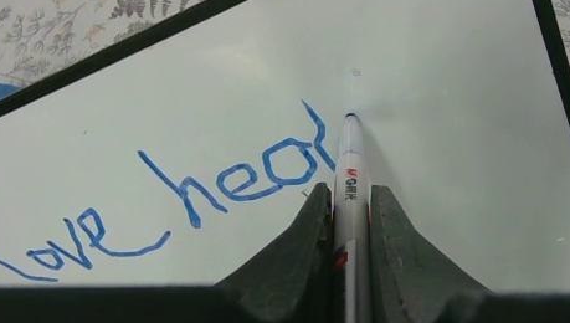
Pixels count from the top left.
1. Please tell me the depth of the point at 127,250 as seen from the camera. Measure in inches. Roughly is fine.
Approx. 10 inches.
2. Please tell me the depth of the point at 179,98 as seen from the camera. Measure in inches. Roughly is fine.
Approx. 8 inches.
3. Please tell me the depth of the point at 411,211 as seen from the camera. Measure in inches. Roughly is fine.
Approx. 8 inches.
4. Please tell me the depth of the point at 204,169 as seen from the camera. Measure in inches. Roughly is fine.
Approx. 9 inches.
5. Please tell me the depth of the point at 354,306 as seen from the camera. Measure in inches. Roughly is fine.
Approx. 4 inches.
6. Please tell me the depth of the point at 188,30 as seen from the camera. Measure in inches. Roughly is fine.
Approx. 7 inches.
